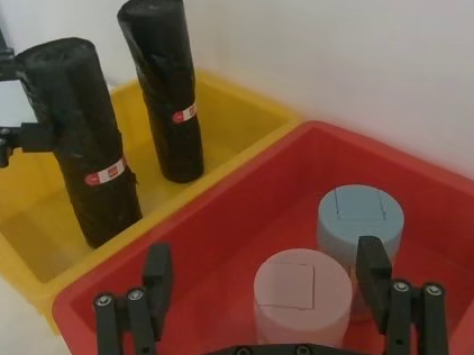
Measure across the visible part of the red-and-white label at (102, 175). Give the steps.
True size ≈ 2.9 cm
Endpoints: (87, 183), (125, 165)
Size in pixels = √((125 - 87)² + (183 - 165)²) = 42 px
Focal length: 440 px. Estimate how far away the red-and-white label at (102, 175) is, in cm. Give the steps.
Distance = focal length · true size / size in pixels = 440 · 2.9 / 42 = 30.4 cm
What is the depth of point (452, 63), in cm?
28.3
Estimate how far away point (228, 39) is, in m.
0.418
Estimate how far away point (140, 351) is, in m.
0.124
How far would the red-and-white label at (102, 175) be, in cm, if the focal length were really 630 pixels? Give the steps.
Distance = focal length · true size / size in pixels = 630 · 2.9 / 42 = 43.5 cm
